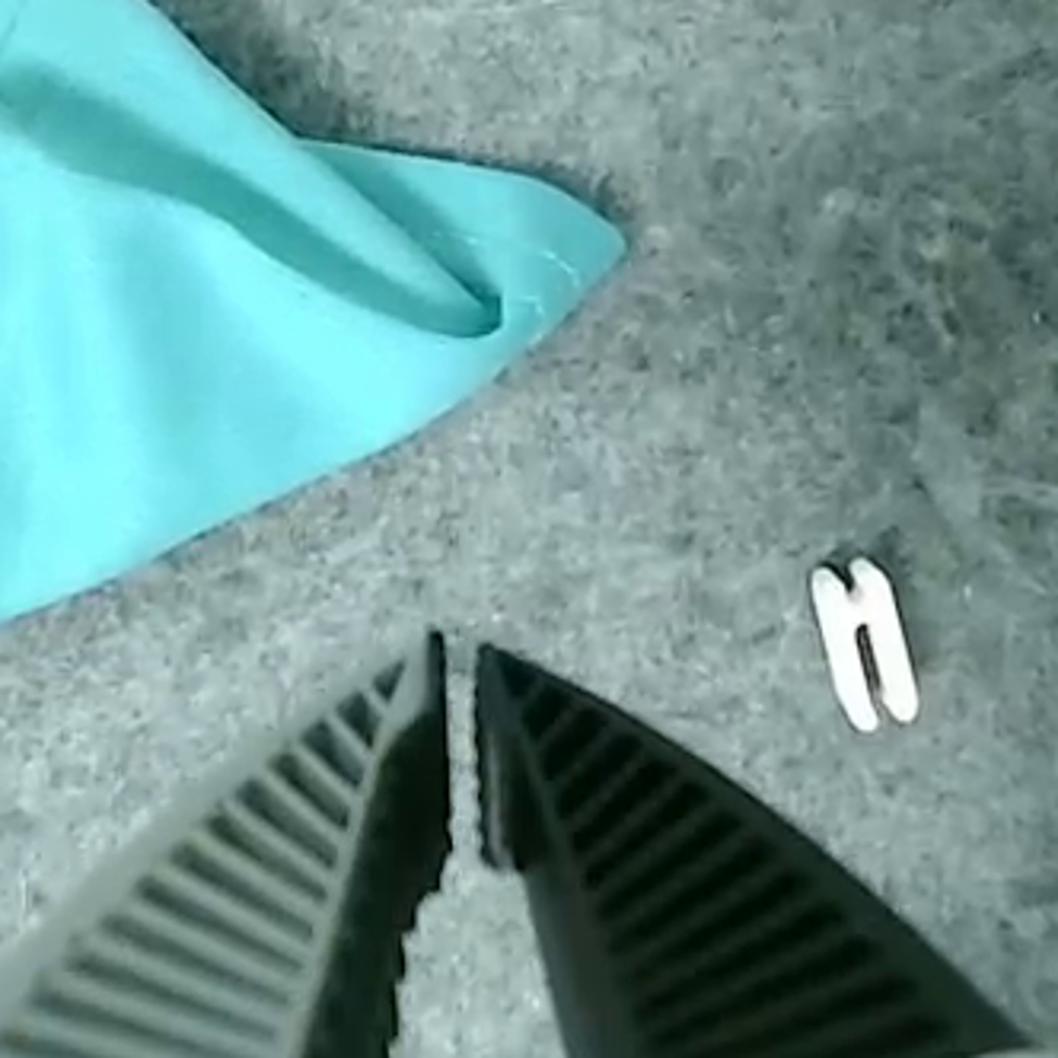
Quick check: width of the small white clip located at column 855, row 610? Roughly is fine.

10 mm.

Length of the small white clip located at column 855, row 610? Roughly is fine.

19 mm.

how far away is the small white clip located at column 855, row 610 from the camera in this shot
[1] 185 mm [2] 86 mm

[1] 185 mm

